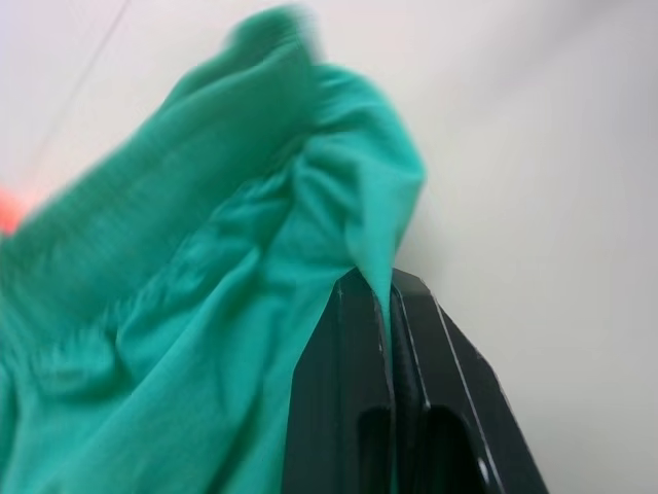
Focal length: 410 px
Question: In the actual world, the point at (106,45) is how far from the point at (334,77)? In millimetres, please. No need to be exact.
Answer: 164 millimetres

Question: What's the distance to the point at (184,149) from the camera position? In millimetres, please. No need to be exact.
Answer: 102 millimetres

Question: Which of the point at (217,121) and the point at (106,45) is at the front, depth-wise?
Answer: the point at (217,121)

